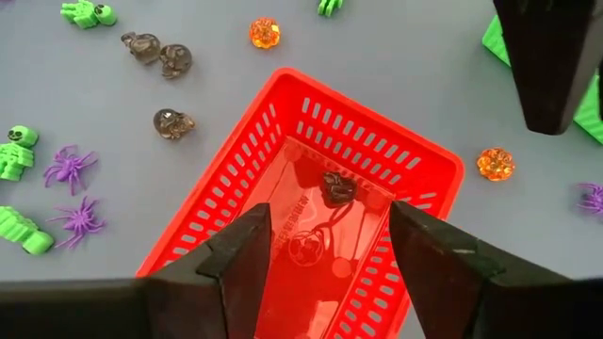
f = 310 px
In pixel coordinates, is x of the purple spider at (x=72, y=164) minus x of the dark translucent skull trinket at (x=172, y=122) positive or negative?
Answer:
negative
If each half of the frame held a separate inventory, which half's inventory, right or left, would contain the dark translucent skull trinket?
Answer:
left
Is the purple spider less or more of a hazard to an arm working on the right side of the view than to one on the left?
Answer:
less
